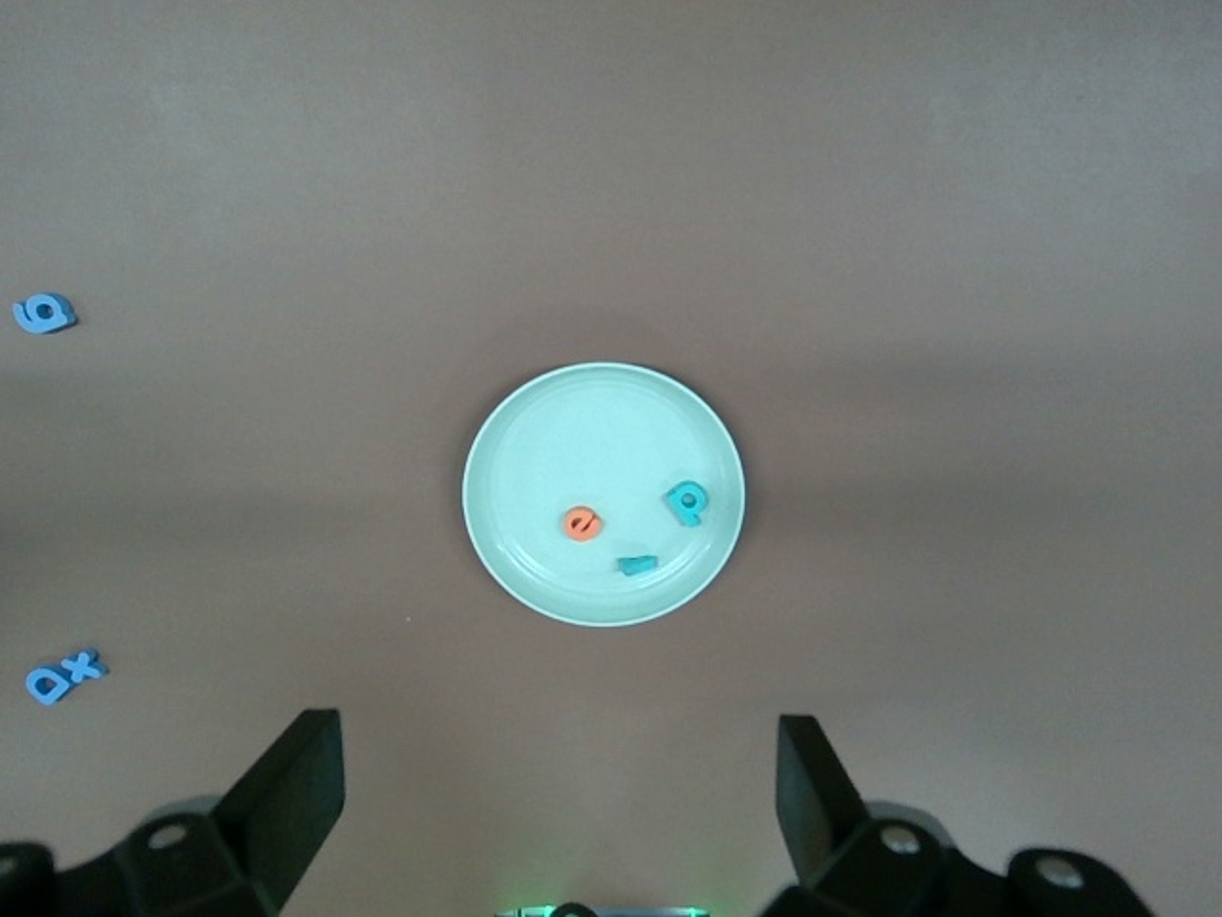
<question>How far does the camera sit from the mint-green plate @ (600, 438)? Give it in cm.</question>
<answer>52.8</answer>
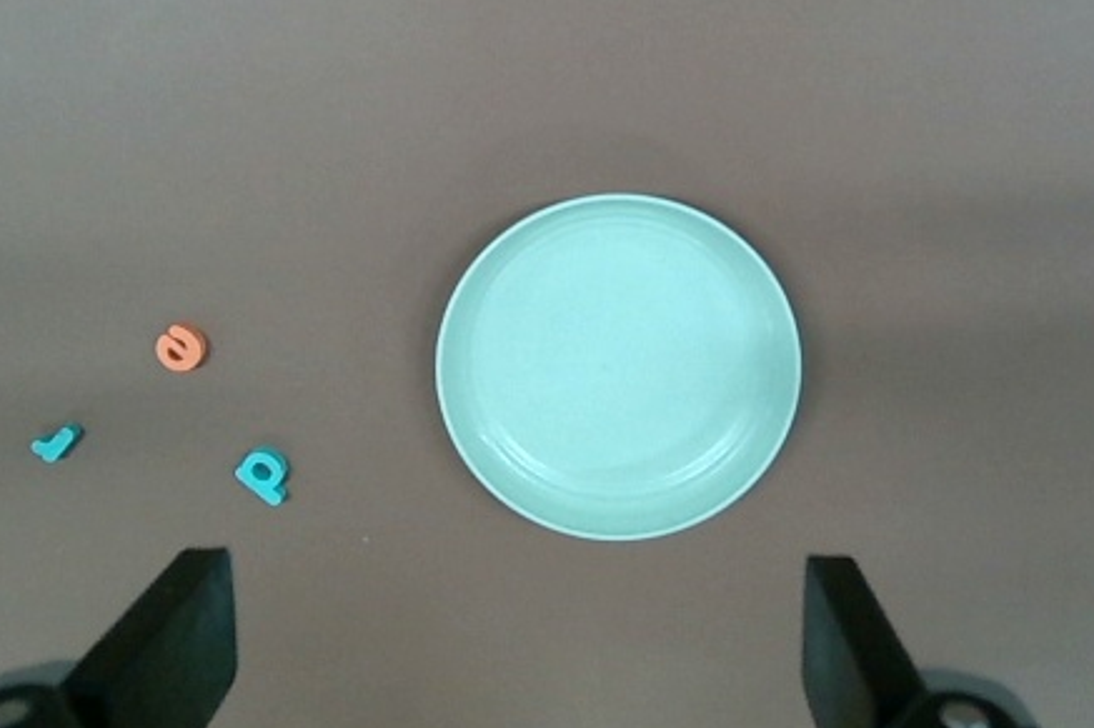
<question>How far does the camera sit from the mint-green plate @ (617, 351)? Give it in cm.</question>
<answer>54.7</answer>
